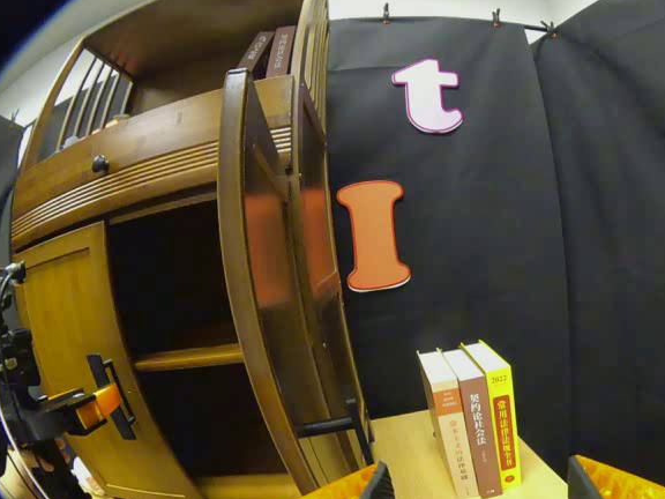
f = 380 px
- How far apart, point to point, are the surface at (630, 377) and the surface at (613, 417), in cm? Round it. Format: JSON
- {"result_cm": 18}
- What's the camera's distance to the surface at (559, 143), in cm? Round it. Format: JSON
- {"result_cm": 97}
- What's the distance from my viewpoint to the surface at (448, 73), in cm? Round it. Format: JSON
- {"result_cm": 102}
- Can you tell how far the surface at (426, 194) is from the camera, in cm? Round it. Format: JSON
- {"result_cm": 99}
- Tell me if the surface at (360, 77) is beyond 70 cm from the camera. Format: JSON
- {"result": true}
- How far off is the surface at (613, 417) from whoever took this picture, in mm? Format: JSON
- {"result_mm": 711}
